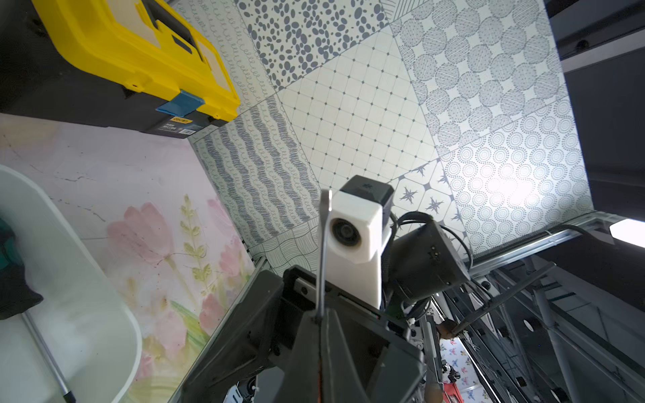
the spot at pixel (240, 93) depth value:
26.1in.
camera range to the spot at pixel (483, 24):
22.3in.
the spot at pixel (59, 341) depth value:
9.5in.
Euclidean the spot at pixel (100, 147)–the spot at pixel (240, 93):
14.8in.
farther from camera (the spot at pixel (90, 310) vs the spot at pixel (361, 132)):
The spot at pixel (361, 132).
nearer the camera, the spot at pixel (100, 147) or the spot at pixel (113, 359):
The spot at pixel (113, 359).
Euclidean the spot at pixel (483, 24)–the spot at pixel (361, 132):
15.1in.
